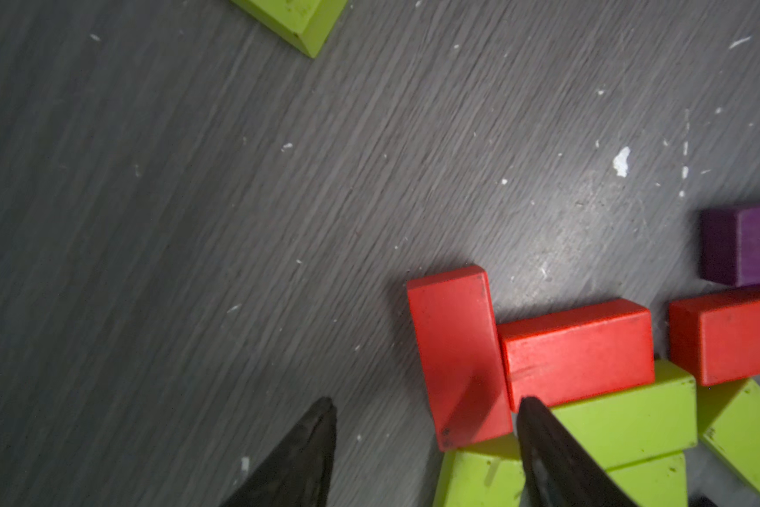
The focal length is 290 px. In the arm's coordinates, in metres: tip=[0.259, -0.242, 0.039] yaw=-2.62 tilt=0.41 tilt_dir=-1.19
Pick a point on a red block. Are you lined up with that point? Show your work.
Red block: at (458, 353)
Going straight down, the gripper lands at: (419, 379)
Offset right in the picture ≈ 0.013 m
Offset up in the picture ≈ 0.015 m
Picture right, in the arm's axes = (cos(yaw), sin(yaw)) = (cos(-2.62), sin(-2.62)) = (-0.867, -0.498)
Picture up, in the arm's axes = (-sin(yaw), cos(yaw)) = (0.498, -0.867)
Move = offset right × picture right + offset up × picture up = 0.013 × (-0.867, -0.498) + 0.015 × (0.498, -0.867) = (-0.004, -0.019) m
New position = tip + move = (0.259, -0.242) + (-0.004, -0.019) = (0.255, -0.261) m
Length of the move = √((-0.004)² + (-0.019)²) = 0.019 m
Lined up (within 0.02 m)? 0.019 < 0.02, so yes
